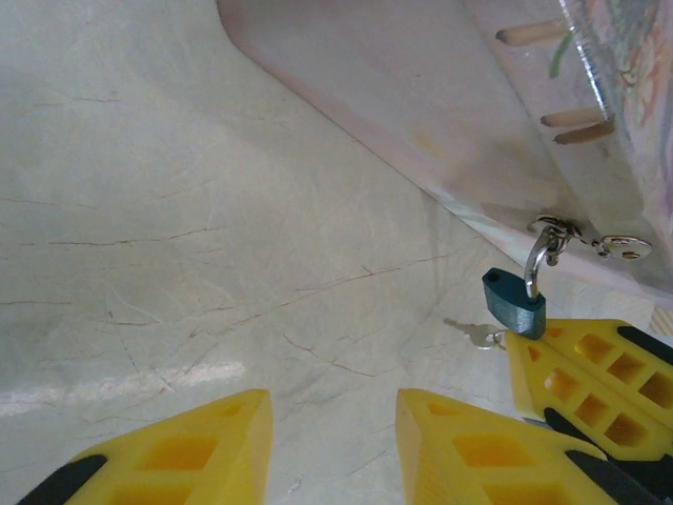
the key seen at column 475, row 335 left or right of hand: right
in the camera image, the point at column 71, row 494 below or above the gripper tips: below
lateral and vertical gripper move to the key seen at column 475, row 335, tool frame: 0.085 meters to the right, 0.077 meters down
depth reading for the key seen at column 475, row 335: 0.242 meters
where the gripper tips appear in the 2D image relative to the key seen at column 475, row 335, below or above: below
